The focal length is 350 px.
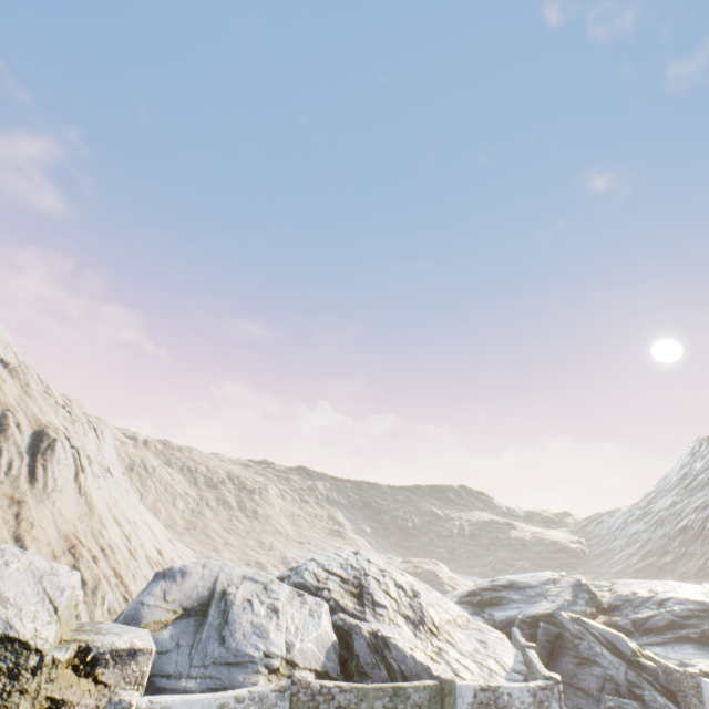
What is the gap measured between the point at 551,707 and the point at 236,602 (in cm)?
1504

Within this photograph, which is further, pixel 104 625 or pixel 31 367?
pixel 31 367

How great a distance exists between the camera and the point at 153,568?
112 feet

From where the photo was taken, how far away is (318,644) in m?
16.3

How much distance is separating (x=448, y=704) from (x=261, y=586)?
33.0ft

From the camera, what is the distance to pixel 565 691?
2253cm

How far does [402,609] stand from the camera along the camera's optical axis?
2303 centimetres

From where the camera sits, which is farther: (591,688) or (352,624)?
(591,688)

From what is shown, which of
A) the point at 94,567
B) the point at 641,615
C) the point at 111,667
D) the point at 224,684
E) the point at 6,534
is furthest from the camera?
the point at 641,615

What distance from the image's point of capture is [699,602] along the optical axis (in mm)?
29625

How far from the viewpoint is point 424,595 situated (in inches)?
1030

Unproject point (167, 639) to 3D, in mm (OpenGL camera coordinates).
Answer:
(-7598, -11611, -14430)

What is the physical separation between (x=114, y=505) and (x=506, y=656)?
38133 mm

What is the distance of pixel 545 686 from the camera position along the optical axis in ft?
53.3

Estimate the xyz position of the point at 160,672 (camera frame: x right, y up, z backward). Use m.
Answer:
(-7.09, -11.62, -12.93)

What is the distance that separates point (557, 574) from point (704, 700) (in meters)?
15.0

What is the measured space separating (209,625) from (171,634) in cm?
149

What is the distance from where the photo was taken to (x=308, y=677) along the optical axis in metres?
13.3

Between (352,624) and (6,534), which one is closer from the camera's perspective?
(352,624)

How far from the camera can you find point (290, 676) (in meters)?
14.5

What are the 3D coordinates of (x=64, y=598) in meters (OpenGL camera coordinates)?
(-9.78, -8.25, -11.97)

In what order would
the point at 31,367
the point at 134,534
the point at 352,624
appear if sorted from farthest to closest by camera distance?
the point at 31,367 → the point at 134,534 → the point at 352,624

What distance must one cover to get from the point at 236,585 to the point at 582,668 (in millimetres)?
22527
